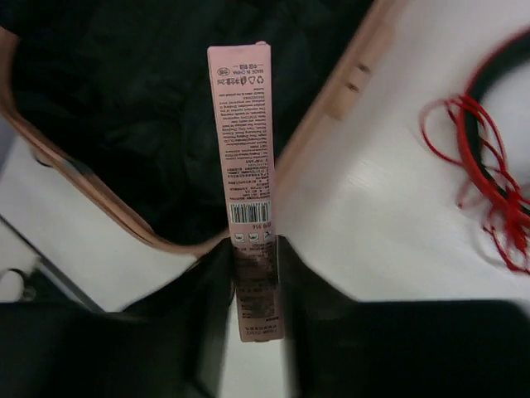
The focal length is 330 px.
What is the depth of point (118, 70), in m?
0.439
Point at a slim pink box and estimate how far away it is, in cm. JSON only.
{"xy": [246, 166], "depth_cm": 12.4}
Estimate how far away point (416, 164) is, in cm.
31.6
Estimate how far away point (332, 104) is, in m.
0.242
